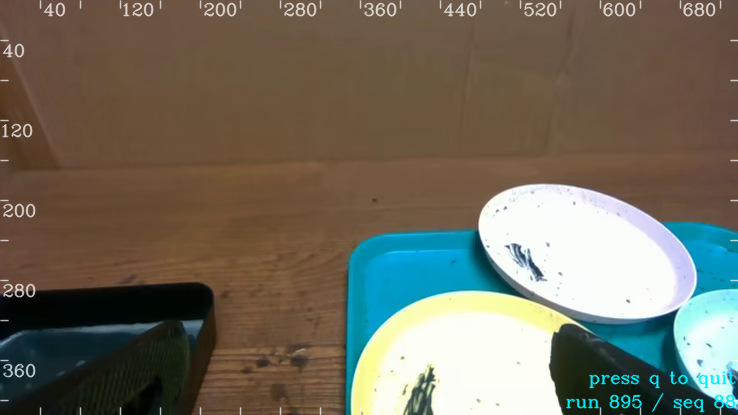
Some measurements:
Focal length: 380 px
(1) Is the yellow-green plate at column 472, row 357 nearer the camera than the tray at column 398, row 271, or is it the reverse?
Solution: the yellow-green plate
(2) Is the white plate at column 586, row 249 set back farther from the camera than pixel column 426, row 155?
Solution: no
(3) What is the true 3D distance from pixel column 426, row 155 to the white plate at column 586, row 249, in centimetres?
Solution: approx. 31.0 centimetres
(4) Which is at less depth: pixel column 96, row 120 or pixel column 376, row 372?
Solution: pixel column 376, row 372
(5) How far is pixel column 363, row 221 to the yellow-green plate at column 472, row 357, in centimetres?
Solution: approx. 21.9 centimetres
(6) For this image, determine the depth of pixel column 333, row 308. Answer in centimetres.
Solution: approx. 33.2 centimetres
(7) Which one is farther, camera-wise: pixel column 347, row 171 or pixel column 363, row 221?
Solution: pixel column 347, row 171
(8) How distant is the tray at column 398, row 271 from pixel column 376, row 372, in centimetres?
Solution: approx. 12.1 centimetres
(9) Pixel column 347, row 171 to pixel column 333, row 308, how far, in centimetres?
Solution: approx. 28.7 centimetres
